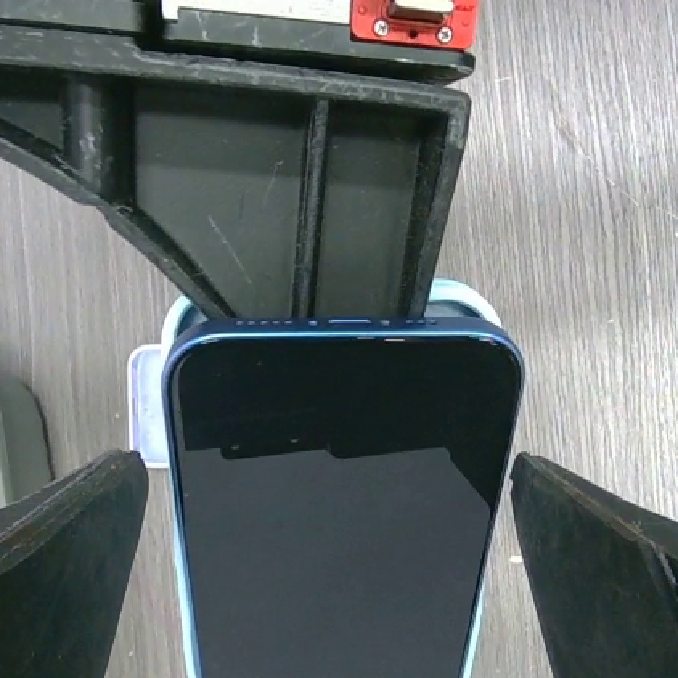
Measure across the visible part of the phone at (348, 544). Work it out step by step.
Real size ≈ 7.0 cm
Edges: (177, 546), (489, 543)
Size in pixels = √((489 - 177)² + (546 - 543)²) = 312 px
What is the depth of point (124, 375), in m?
0.41
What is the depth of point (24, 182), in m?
0.43
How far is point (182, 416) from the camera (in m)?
0.12
